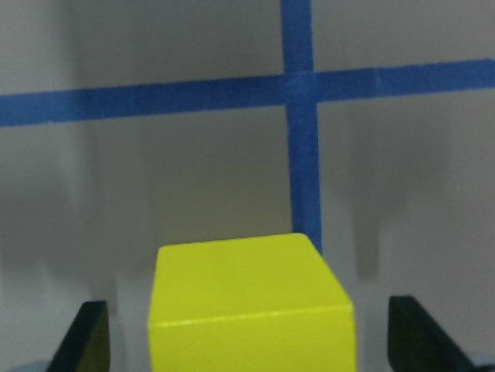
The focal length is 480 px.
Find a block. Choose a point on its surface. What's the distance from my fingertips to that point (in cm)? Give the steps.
Where the fingertips would meet: pixel (245, 311), depth ≈ 16.0 cm
Block: pixel (248, 310), depth ≈ 11.5 cm
Ahead = object depth - fingertip depth = 11.5 - 16.0 = -4.5 cm
Right of the fingertips ≈ -0.3 cm
Down from the fingertips ≈ -1.6 cm
Distance = sqrt(ahead^2 + right^2 + down^2) = sqrt((-4.5)^2 + (-0.3)^2 + (-1.6)^2) = 4.8 cm
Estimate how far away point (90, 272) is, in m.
0.16
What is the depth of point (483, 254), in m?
0.17
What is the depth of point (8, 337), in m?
0.16
